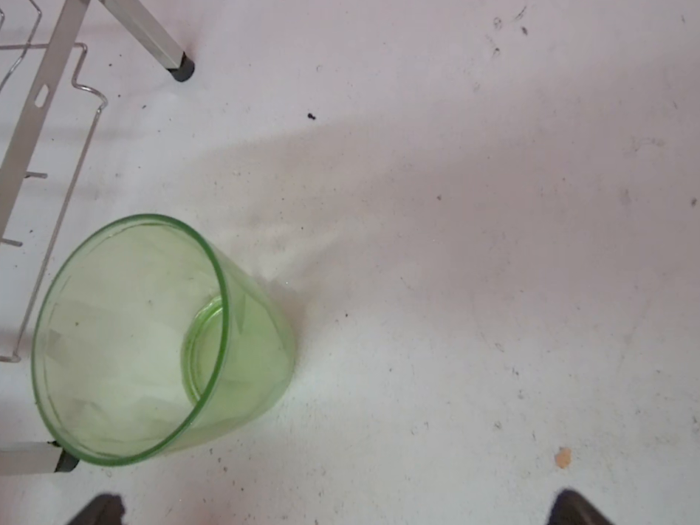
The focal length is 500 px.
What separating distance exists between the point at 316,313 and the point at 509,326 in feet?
0.304

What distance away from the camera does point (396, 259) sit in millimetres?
249

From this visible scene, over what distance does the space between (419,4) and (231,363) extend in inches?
8.72

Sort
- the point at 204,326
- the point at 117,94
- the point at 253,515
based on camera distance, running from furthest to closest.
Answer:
the point at 117,94 > the point at 204,326 > the point at 253,515

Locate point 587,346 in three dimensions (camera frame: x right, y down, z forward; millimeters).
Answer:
(100, 33, 217)

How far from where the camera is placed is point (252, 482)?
9.54 inches

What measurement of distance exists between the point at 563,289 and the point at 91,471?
256 mm

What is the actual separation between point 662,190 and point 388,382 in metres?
0.146

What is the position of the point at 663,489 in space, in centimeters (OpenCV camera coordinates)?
(11.9, 8.1, 19.9)

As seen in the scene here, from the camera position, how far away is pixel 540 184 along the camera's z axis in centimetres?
23.9

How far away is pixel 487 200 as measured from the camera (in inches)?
9.60

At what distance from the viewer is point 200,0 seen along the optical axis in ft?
1.090

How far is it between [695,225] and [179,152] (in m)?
0.274

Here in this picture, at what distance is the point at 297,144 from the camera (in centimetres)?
28.2

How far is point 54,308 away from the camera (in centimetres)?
19.0

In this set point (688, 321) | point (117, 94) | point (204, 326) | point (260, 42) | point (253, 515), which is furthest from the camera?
point (117, 94)

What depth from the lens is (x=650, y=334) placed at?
212mm

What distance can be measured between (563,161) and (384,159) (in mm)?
88

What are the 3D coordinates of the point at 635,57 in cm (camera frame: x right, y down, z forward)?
(13.7, -9.3, 24.1)

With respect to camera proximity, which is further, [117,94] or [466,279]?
[117,94]

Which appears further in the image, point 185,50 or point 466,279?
point 185,50

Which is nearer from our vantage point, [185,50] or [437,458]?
[437,458]

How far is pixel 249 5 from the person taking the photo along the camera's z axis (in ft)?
1.046
